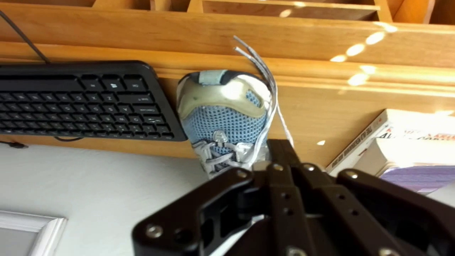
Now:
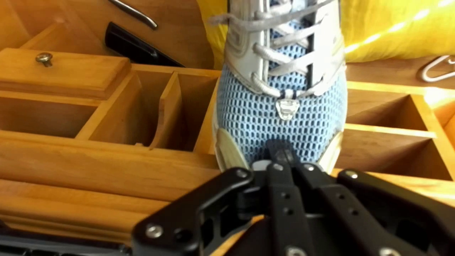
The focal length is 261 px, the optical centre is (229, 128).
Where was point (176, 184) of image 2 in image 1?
[170, 35]
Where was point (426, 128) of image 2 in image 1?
[374, 3]
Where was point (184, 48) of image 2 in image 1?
out of view
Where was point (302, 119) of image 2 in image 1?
out of view
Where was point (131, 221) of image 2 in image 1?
[140, 59]
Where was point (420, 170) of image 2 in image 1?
hidden
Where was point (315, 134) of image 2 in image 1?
out of view
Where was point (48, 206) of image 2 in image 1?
[79, 53]
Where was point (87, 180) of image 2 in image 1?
[103, 39]
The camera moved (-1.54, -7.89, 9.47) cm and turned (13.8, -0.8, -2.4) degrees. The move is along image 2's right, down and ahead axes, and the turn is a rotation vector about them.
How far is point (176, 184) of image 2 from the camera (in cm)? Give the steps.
Same point in image 1: (170, 35)
Lens distortion: small
With the camera's turn undone = (170, 35) rotated by (-13.8, 0.8, 2.4) degrees = (179, 99)
Disparity in y = 99 - 184 = -85 px
Pixels from centre = 99 - 128 = -29 px
Depth = (focal length * move down - pixels from centre * move ahead) / disparity = (261 * (-7.89) - (-29) * 9.47) / (-85) = (-2059.29 - (-274.63)) / (-85) = -1784.66 / (-85) = 21.0 cm
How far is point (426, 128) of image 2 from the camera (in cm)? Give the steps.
Same point in image 1: (374, 3)
Lens distortion: small
With the camera's turn undone = (374, 3) rotated by (-13.8, 0.8, 2.4) degrees = (371, 78)
Disparity in x = 371 - 426 = -55 px
Pixels from centre = 371 - 229 = 142 px
Depth = (focal length * move right - pixels from centre * move ahead) / disparity = (261 * (-1.54) - 142 * 9.47) / (-55) = (-401.94 - 1344.74) / (-55) = -1746.68 / (-55) = 31.8 cm
